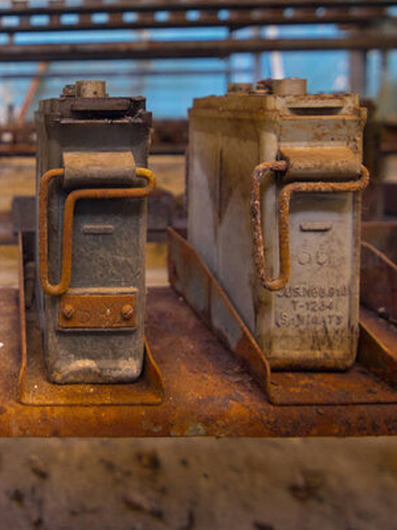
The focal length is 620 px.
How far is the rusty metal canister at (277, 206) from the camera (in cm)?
46.7
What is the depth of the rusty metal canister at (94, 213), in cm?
44.7
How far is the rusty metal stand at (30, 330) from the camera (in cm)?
45.6
